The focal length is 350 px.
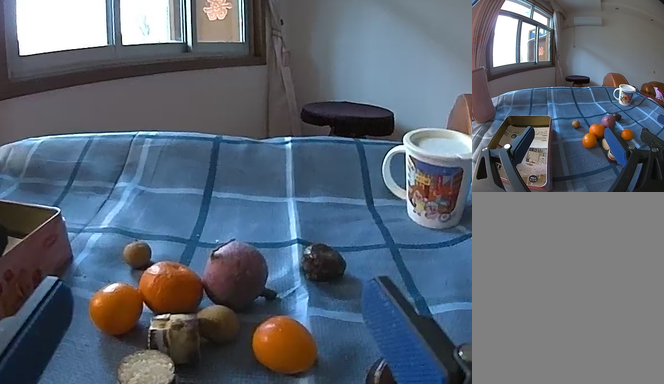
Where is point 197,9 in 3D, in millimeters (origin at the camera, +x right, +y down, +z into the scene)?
(-228, -1132, 1958)

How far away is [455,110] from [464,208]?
1.41 m

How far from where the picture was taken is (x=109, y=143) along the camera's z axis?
51.3 centimetres

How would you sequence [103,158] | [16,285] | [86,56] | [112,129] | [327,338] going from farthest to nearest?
[112,129] → [86,56] → [103,158] → [16,285] → [327,338]

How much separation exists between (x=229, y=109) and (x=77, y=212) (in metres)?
1.91

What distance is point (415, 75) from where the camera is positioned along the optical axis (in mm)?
2118

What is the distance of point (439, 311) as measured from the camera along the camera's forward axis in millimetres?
236

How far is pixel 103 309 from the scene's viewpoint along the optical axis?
0.712 ft

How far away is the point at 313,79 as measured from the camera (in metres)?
2.59

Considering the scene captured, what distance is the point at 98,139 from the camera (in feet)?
1.72

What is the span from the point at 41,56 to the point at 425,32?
231.0 centimetres

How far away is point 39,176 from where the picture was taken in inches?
18.82

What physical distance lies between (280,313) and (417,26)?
8.018 feet

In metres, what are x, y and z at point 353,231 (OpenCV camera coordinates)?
(0.129, 0.044, 0.367)

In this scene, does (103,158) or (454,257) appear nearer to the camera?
(454,257)

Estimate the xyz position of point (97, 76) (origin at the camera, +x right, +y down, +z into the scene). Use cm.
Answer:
(-59.8, -50.2, 138.3)

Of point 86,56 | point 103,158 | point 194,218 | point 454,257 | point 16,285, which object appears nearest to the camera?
point 16,285

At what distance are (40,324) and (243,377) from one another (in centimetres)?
15.1

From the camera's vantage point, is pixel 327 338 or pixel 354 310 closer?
pixel 327 338

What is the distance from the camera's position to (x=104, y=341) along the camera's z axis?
218 millimetres

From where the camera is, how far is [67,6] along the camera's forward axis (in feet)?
4.10

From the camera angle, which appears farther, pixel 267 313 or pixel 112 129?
pixel 112 129

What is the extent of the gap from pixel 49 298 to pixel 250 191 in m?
0.36
